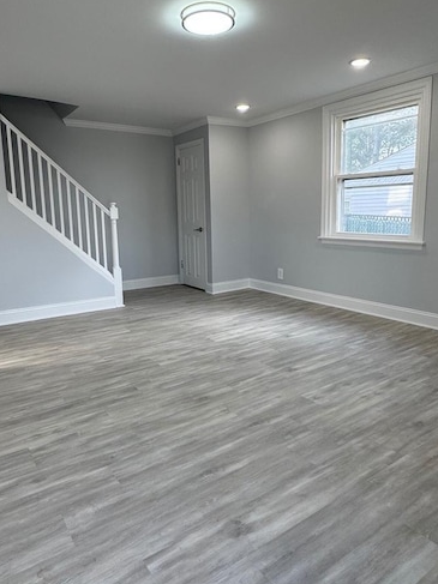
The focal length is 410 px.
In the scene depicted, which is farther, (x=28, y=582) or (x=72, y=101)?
(x=72, y=101)

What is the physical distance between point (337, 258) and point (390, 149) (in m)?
1.37

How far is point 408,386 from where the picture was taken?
9.48 ft

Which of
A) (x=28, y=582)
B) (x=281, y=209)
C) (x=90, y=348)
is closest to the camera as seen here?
(x=28, y=582)

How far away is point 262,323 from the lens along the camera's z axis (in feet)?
14.9

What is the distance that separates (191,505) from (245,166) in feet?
16.9

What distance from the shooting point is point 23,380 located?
10.3ft

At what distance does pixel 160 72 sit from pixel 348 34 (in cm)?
173

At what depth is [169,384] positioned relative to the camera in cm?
302

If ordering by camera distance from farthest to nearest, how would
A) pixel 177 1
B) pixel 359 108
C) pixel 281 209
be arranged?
pixel 281 209, pixel 359 108, pixel 177 1

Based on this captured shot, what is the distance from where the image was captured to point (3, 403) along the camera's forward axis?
2787mm

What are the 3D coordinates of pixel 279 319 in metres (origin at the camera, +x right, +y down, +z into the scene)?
(0.67, 0.29, 4.66)

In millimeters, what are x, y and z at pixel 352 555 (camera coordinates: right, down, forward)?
(481, 947, 1535)

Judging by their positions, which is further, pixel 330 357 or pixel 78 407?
pixel 330 357

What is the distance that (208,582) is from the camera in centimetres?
144

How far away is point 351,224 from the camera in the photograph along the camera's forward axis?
4.93m

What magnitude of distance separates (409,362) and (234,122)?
414cm

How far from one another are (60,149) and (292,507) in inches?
219

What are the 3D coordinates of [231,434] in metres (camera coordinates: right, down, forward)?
(0.07, 0.78, 2.33)

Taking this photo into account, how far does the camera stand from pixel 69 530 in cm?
168

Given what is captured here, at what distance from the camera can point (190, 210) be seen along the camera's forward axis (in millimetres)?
6434

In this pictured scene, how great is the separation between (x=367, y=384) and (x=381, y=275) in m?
2.03

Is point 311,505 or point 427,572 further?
point 311,505
